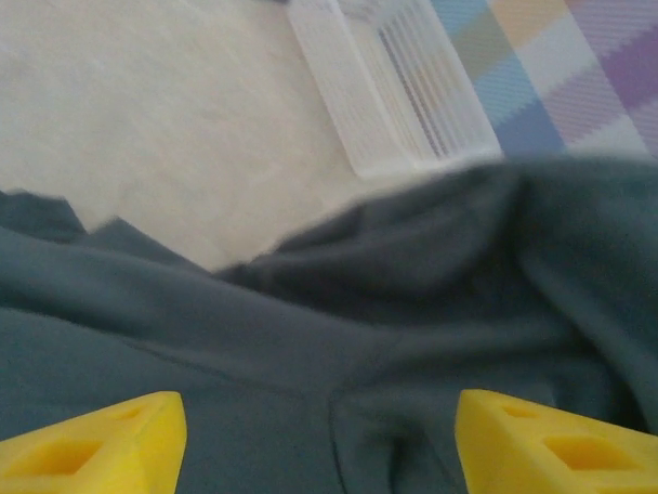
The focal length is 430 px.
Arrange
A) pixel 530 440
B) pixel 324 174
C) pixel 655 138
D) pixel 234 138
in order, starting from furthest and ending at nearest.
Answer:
pixel 655 138 > pixel 324 174 > pixel 234 138 > pixel 530 440

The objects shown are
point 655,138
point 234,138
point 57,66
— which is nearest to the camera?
point 57,66

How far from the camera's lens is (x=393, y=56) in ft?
2.426

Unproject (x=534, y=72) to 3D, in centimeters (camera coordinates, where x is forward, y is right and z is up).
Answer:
(68.0, 32.4, 27.6)

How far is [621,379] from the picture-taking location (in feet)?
0.453

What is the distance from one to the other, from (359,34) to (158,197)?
0.496 meters

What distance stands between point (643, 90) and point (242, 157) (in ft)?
1.828

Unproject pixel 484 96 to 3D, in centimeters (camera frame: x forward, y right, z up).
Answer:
(73.9, 26.7, 25.8)

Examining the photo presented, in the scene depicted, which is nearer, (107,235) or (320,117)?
(107,235)

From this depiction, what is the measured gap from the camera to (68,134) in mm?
355

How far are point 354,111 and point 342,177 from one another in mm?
84

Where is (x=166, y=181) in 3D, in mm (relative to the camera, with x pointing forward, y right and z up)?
(397, -154, 62)

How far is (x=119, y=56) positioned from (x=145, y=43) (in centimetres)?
3.9

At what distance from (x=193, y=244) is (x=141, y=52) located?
0.214 meters

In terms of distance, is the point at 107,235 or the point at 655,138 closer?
the point at 107,235

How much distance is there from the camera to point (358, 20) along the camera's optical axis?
720 mm

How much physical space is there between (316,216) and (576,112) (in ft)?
1.479

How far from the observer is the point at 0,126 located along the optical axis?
32.4cm

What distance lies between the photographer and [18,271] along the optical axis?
0.816ft

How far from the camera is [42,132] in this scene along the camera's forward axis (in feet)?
1.123

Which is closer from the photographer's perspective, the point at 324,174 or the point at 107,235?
the point at 107,235

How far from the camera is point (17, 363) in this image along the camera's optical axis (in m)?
0.235

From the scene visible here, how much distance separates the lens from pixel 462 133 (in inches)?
26.79
